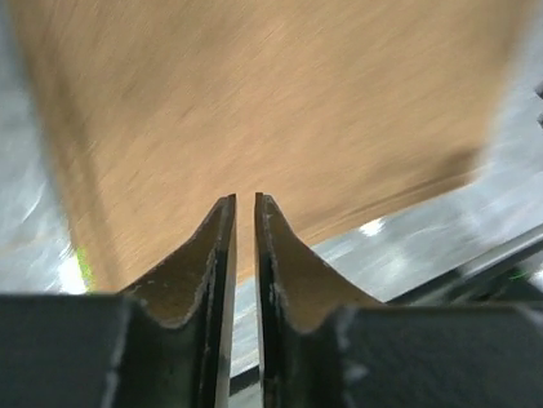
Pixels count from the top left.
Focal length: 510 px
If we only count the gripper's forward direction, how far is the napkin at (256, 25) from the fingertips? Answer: approx. 7.2 cm
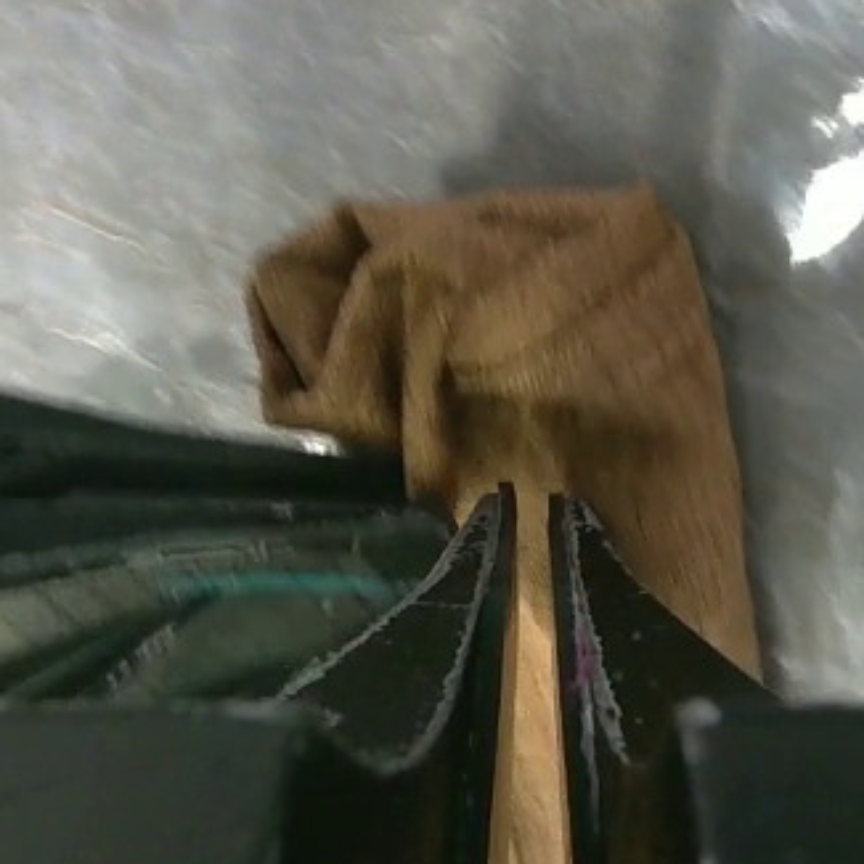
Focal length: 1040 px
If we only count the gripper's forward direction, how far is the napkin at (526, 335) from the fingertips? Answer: approx. 1.1 cm
